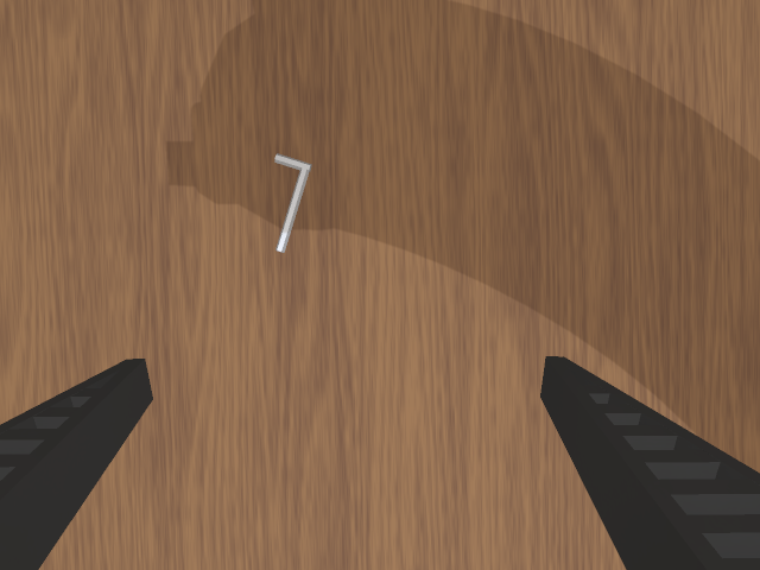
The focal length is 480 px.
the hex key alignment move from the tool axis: left 4.0 cm; up 0.8 cm
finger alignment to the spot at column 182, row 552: left 11.0 cm; down 19.2 cm
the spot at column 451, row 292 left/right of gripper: right
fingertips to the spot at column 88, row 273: 23.8 cm
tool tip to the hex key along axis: 18.1 cm
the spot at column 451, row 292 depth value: 28.6 cm
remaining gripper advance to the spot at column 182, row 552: 11.5 cm
